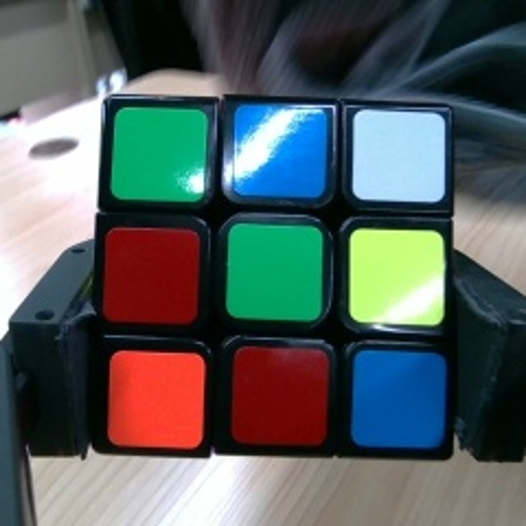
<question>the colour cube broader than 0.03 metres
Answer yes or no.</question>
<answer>yes</answer>
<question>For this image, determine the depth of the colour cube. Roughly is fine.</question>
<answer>0.08 metres from the camera.</answer>
